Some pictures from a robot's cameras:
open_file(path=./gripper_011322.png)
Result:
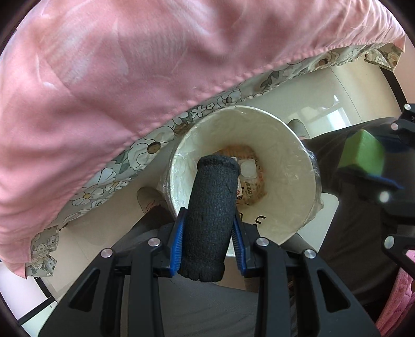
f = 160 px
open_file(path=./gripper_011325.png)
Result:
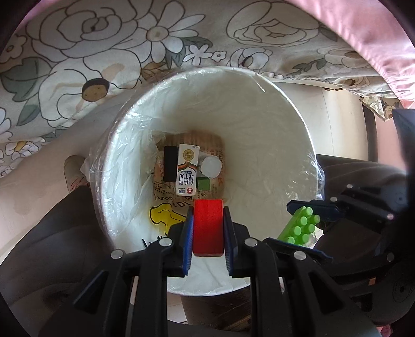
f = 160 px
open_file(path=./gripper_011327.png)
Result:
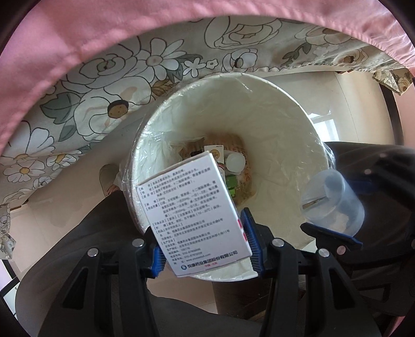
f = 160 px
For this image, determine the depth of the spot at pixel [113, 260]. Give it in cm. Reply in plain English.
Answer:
Seen from the camera, the spot at pixel [113, 260] lies at a depth of 6.4 centimeters.
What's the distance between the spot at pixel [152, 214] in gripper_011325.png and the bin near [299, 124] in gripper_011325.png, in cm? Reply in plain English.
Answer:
Measured in 3D, the distance from the spot at pixel [152, 214] in gripper_011325.png to the bin near [299, 124] in gripper_011325.png is 25.7 centimeters.
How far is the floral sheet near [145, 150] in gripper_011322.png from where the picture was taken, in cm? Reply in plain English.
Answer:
The depth at the floral sheet near [145, 150] in gripper_011322.png is 24.0 centimeters.
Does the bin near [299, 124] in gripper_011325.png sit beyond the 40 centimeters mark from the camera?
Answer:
no
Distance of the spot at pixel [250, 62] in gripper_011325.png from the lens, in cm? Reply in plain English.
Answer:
The depth at the spot at pixel [250, 62] in gripper_011325.png is 13.5 centimeters.
